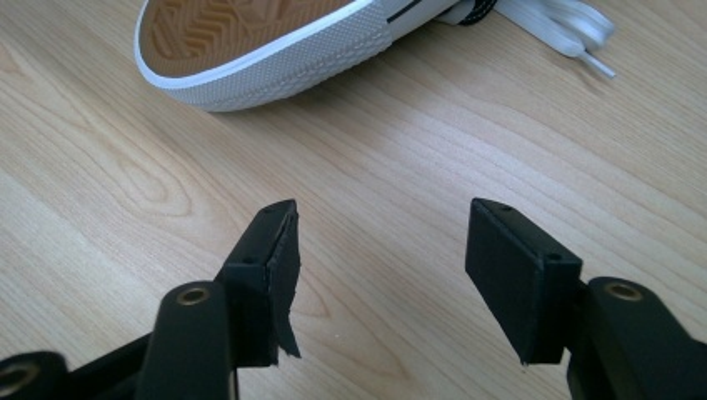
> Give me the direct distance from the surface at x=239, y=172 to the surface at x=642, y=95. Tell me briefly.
Just about 19.6 centimeters.
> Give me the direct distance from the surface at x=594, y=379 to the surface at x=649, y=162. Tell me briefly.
Just about 14.7 centimeters.
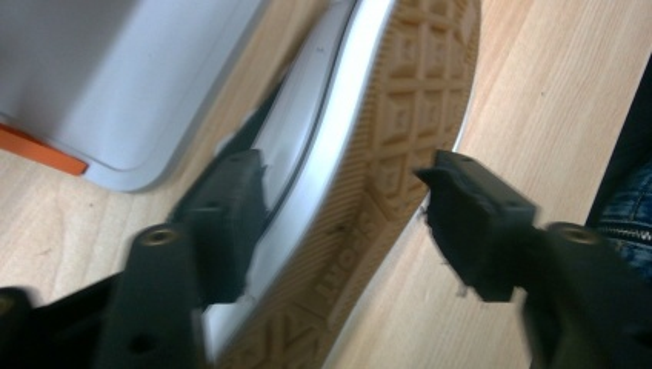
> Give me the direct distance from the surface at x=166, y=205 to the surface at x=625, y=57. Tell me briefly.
Just about 28.1 centimeters.
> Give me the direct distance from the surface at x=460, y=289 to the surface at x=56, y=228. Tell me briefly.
Just about 20.8 centimeters.
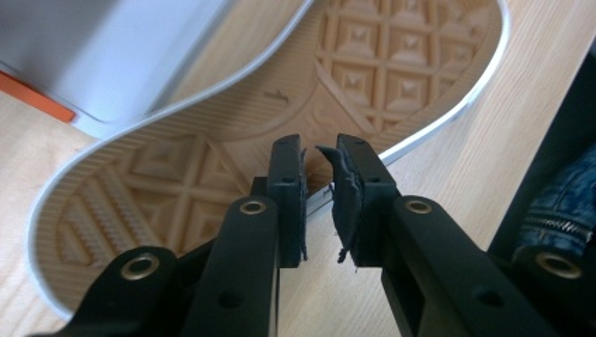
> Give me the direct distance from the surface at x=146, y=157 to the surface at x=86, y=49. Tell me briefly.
Just about 9.8 centimeters.
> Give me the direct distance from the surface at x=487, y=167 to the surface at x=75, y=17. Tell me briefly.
Just about 26.8 centimeters.
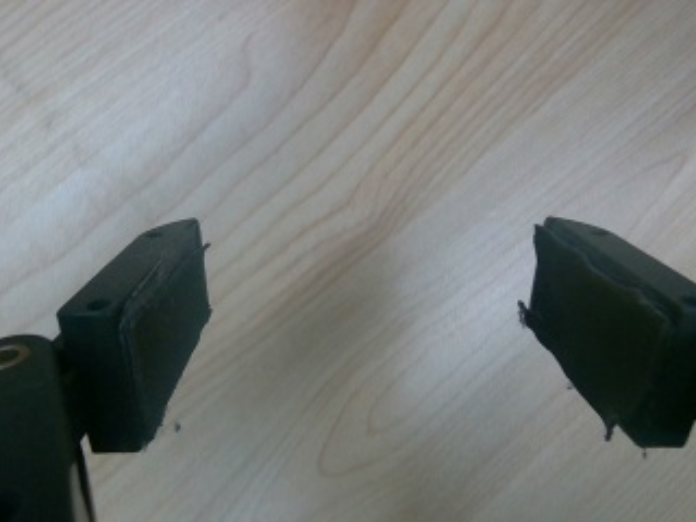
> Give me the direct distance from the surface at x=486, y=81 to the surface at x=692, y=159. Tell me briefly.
Just about 8.4 centimeters.
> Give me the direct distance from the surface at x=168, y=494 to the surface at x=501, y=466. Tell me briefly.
Just about 11.4 centimeters.
